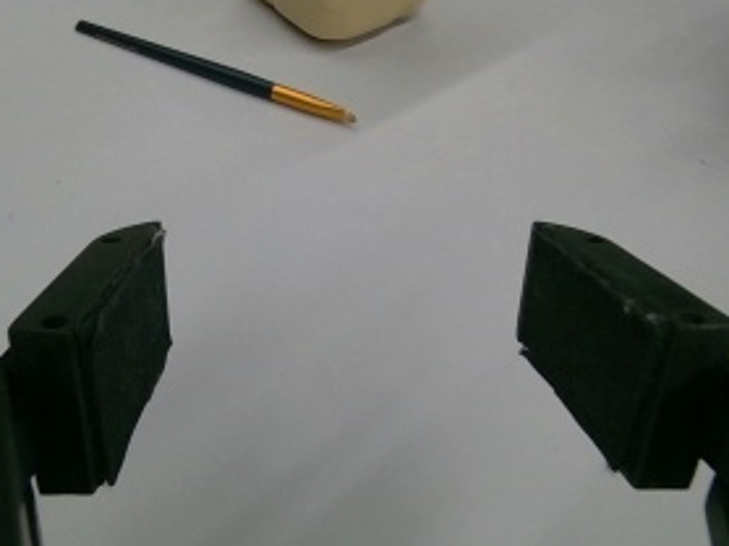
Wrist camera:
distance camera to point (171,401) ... 17.4 centimetres
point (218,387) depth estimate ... 18.0 centimetres
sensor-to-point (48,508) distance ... 15.0 centimetres
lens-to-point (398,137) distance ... 26.3 centimetres
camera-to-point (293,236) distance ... 22.0 centimetres
